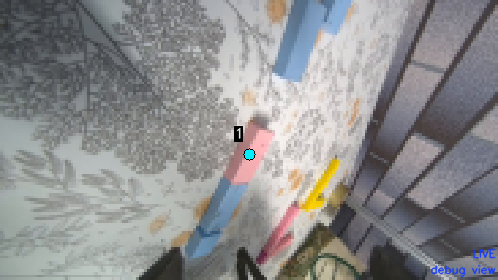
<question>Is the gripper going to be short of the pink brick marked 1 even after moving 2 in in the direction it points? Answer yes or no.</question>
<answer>yes</answer>
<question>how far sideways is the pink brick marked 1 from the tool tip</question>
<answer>0.9 in left</answer>
